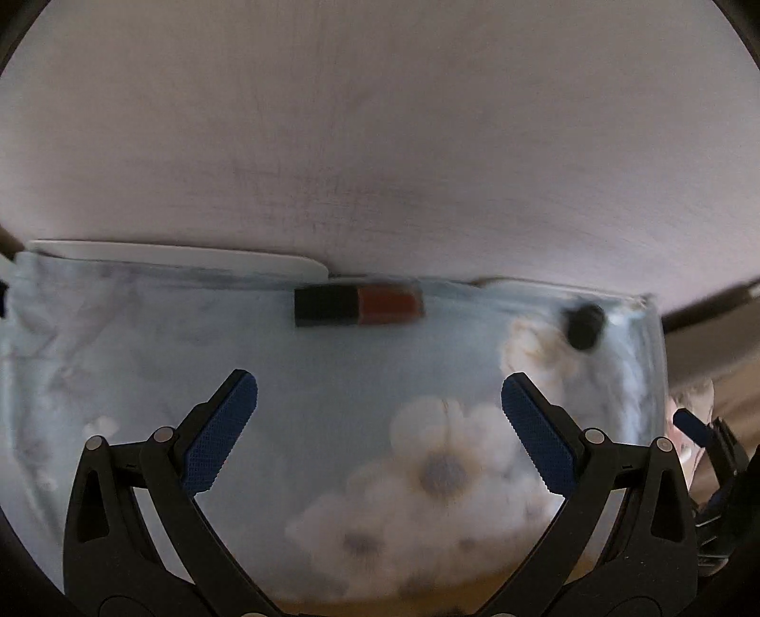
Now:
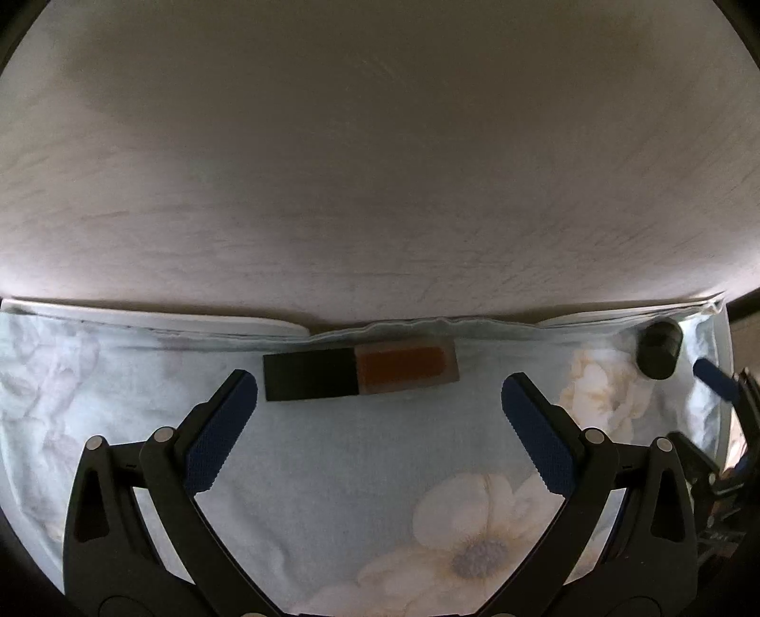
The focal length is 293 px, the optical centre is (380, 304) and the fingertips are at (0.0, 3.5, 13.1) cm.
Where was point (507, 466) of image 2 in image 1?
[459, 393]
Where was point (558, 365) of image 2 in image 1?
[498, 325]
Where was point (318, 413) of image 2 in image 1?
[326, 335]
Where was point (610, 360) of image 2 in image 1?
[542, 329]
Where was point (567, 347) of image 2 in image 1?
[506, 313]
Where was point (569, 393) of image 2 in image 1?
[508, 347]
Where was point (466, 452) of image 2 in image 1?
[429, 378]
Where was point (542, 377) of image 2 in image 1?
[486, 332]
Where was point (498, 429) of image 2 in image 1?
[453, 364]
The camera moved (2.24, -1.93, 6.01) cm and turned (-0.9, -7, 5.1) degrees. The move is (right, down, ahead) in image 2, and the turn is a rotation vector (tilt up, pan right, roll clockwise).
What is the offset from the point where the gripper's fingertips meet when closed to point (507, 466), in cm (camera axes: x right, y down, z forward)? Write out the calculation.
Same point in image 1: (459, 393)
Lens distortion: too large to triangulate
Estimated depth ≈ 11.1 cm
Right of the camera ≈ 5.8 cm
Down from the camera ≈ 7.5 cm
From the fingertips = (right, down, depth) - fingertips = (5.8, 7.5, 11.1) - (0.0, 3.5, 13.1) = (5.8, 4.0, -2.0) cm
Is that point where the fingertips would close? no
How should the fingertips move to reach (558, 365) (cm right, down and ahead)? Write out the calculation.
Same point in image 1: (498, 325)
Lens distortion: too large to triangulate
Estimated depth ≈ 12.5 cm
Right of the camera ≈ 8.9 cm
Down from the camera ≈ 3.1 cm
From the fingertips = (right, down, depth) - fingertips = (8.9, 3.1, 12.5) - (0.0, 3.5, 13.1) = (8.9, -0.4, -0.6) cm
Is that point where the fingertips would close? no
